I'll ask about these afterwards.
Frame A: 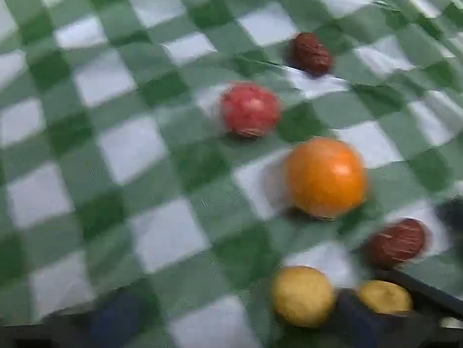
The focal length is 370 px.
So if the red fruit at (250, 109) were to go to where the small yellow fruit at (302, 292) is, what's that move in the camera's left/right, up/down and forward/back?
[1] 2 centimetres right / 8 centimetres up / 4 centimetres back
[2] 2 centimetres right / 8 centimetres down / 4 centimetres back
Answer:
[2]
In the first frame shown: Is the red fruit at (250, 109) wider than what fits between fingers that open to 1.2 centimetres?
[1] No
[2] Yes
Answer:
[2]
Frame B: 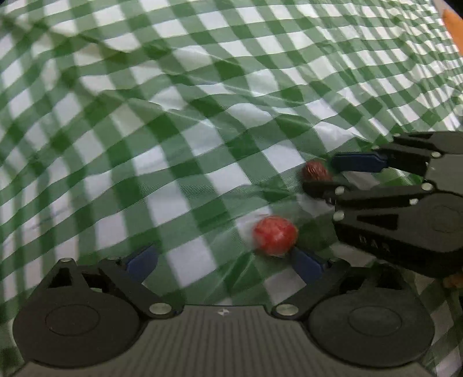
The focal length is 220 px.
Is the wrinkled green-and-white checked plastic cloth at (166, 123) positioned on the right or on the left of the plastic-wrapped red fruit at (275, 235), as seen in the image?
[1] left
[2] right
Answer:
[1]
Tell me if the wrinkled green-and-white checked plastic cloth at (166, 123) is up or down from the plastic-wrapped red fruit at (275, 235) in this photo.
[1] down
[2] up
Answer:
[2]
